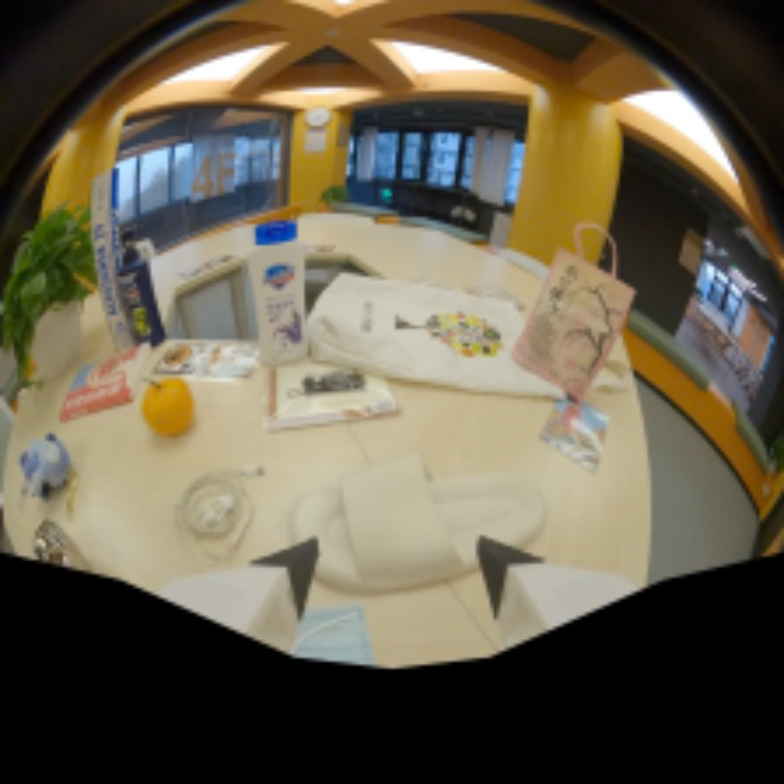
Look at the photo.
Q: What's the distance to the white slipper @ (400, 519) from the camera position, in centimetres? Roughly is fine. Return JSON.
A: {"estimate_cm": 23}
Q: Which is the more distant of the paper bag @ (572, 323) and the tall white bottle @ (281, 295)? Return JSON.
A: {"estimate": "paper bag"}
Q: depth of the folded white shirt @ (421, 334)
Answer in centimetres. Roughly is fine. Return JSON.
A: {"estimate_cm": 51}
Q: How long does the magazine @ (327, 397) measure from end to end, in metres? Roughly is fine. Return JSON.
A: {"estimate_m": 0.15}
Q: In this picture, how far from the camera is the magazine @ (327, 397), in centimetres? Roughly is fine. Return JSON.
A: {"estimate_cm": 38}
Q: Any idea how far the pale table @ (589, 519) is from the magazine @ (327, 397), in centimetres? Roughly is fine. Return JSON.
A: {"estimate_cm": 36}
